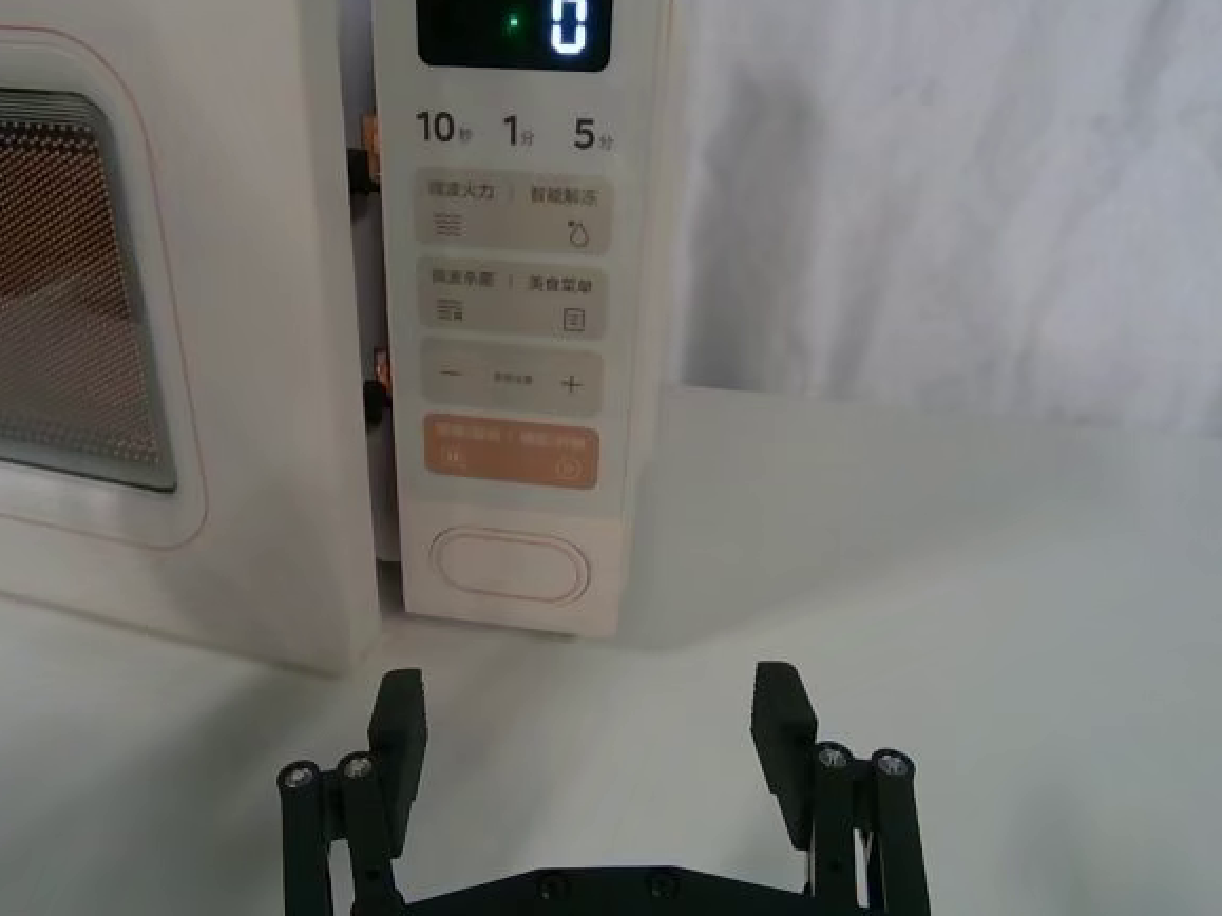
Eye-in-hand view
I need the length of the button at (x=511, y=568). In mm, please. 57 mm
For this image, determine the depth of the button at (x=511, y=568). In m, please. 0.297 m
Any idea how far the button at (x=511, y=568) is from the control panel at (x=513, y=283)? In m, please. 0.105 m
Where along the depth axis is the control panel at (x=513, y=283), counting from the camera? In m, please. 0.251 m
